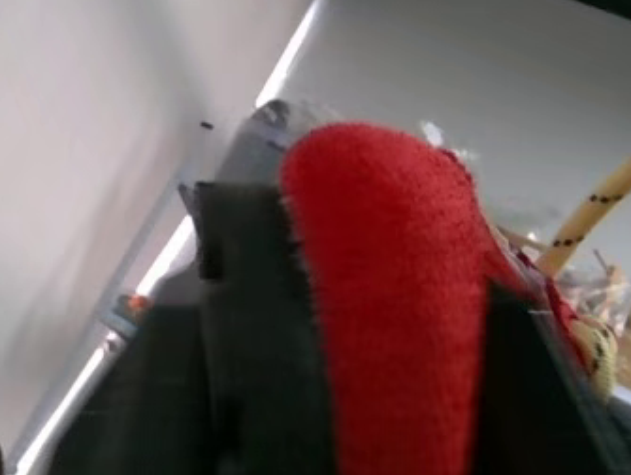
depth reading for the spot at pixel (462,191)	7.5 cm
the spot at pixel (419,370) depth from viewpoint	6.1 cm
camera depth of the spot at pixel (492,343)	6.8 cm
